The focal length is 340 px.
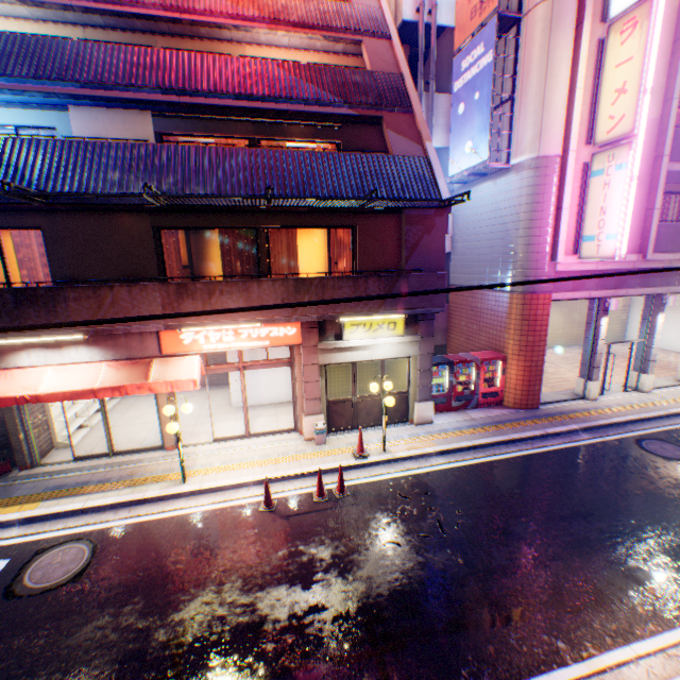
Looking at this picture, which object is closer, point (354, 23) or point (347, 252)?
point (347, 252)

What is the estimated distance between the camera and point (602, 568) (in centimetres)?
668

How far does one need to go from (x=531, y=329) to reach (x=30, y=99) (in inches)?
678

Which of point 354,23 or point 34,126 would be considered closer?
point 34,126

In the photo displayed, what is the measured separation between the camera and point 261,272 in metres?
10.4

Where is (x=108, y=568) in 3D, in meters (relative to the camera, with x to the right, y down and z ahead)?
(-4.74, 4.69, 6.97)

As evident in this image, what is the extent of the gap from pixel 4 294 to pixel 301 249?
7479 millimetres

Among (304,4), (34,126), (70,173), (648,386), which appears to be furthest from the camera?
(648,386)

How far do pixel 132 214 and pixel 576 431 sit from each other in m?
15.6

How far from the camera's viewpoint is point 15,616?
19.9 feet

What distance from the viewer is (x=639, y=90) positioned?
9.60 metres

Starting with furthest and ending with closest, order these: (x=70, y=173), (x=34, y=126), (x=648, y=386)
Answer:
(x=648, y=386) > (x=34, y=126) > (x=70, y=173)

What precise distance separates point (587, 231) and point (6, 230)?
1715 cm

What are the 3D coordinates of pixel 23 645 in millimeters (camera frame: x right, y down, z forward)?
(-5193, 5019, 5586)

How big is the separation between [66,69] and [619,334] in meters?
30.9

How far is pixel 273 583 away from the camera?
6551mm

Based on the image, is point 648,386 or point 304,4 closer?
point 304,4

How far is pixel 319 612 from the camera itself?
19.6ft

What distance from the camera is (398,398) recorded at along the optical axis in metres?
12.1

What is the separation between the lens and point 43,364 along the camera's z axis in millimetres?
9289

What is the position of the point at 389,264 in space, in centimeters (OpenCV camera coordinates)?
(163, -250, 1120)

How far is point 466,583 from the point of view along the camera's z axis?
6445 mm

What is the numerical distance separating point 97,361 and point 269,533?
6.77 meters
